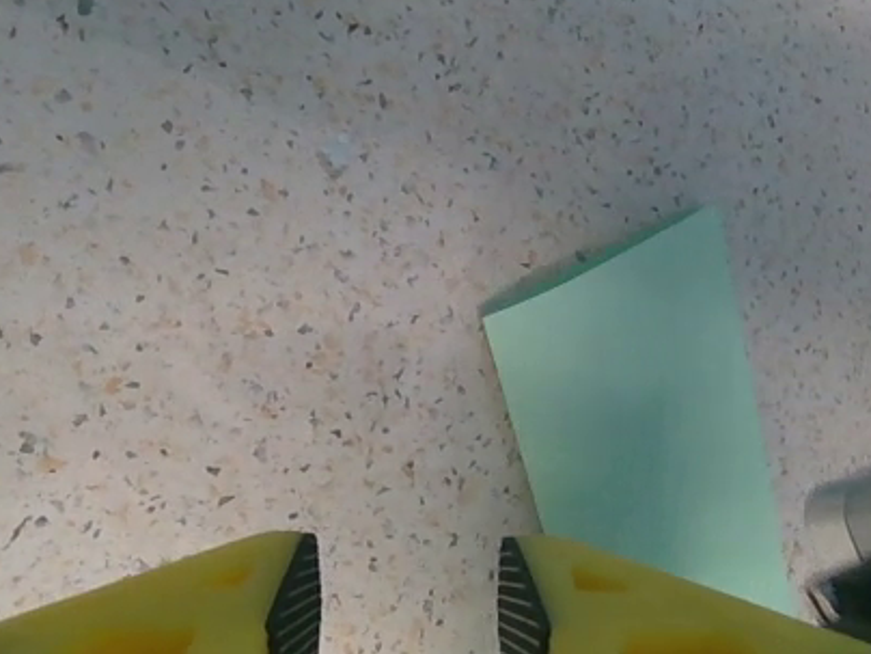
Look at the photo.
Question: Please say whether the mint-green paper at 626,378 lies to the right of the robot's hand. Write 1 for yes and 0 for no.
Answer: 1

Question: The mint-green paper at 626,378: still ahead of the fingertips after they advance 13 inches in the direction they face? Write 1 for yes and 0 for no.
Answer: 0

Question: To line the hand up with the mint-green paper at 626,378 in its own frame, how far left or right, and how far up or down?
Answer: 2.5 inches right; 2.8 inches down

